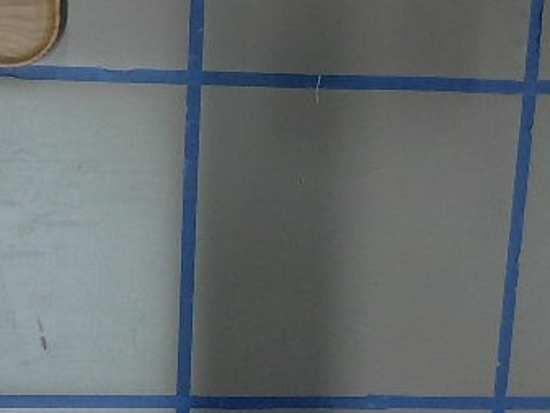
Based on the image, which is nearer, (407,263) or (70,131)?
(70,131)

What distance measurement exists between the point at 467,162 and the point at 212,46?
0.202 m

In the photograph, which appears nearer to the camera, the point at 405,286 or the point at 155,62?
the point at 155,62

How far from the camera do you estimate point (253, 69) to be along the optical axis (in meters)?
0.526

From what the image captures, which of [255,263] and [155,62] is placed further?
[255,263]

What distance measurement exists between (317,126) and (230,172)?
6.9 cm

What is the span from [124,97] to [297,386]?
24.8cm

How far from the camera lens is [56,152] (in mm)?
514

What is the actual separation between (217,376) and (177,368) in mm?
31

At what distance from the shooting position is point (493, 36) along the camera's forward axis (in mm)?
548

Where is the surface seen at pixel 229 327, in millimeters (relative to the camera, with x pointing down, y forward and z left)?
(88, 557, 34)

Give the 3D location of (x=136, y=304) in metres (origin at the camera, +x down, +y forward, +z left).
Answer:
(0.071, 0.543, 0.100)

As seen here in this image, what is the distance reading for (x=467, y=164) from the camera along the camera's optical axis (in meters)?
0.562

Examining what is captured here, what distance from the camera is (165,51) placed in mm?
514

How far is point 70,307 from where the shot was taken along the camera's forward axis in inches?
21.10

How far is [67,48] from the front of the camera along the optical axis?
50.3 centimetres

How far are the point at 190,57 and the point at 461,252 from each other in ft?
0.799

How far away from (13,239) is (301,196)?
0.679 feet

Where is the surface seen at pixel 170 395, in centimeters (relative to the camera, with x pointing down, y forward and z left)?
(14.0, 55.9, 7.7)

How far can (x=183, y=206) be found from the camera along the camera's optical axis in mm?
535

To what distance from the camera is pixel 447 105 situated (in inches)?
21.72
